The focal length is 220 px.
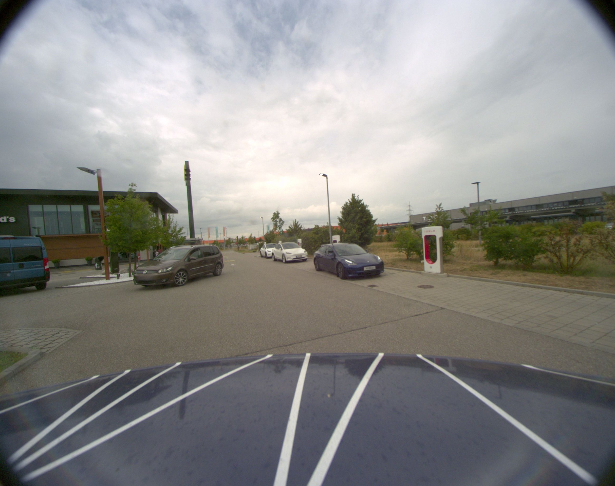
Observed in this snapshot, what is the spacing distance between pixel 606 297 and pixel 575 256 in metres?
2.15

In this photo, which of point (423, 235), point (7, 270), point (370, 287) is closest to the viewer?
point (370, 287)

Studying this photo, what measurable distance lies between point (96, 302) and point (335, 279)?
27.9 feet

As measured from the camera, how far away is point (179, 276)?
8652 mm

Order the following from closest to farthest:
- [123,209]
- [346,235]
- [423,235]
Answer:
[423,235]
[123,209]
[346,235]

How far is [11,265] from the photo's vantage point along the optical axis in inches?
357

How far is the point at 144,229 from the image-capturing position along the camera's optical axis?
12576 mm

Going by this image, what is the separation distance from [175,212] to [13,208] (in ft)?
63.5

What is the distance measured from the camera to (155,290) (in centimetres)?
869

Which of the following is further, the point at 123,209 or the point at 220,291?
the point at 123,209

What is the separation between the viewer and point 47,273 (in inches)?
391

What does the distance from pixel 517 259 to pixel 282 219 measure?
25.9 m

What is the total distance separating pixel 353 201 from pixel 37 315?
66.3ft

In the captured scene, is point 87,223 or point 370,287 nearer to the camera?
point 370,287

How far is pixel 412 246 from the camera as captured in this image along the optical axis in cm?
1097

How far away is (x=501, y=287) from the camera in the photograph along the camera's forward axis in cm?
611

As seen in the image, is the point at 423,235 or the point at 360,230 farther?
the point at 360,230

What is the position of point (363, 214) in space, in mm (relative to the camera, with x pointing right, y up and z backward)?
(5303, 2971, -20759)

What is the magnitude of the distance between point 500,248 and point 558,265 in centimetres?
145

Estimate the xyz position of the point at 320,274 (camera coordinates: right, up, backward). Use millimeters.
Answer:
(630, -1483, -11178)

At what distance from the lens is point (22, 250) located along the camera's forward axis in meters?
9.39

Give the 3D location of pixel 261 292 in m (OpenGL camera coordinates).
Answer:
(-1.67, -1.65, -7.57)

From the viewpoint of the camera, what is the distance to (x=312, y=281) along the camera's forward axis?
9136 mm
